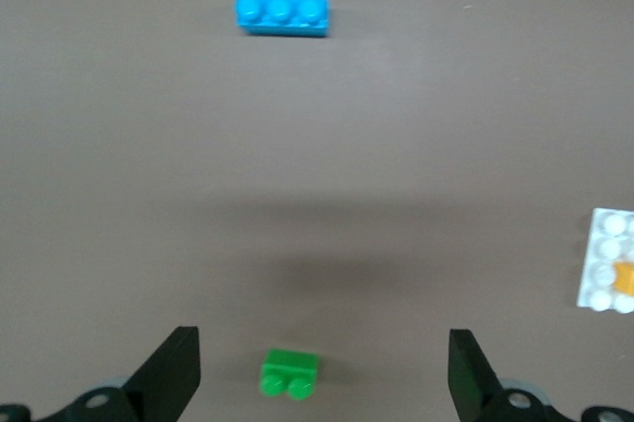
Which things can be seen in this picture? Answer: There are blue, green and white toy bricks, a small orange piece by the white one, and two black gripper fingers on a grey-brown surface.
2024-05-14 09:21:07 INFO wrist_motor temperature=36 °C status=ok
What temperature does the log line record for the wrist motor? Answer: 36 °C
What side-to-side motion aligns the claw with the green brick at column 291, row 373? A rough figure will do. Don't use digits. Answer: six centimetres to the left
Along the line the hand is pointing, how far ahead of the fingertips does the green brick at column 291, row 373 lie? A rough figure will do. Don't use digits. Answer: thirty-two centimetres
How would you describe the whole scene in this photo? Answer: A camera looks down on a plain grey-brown surface with a few toy building bricks spread far apart. Two black gripper fingers reach in from the bottom corners, and soft shadows fall across the middle.
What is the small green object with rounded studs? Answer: A toy building brick
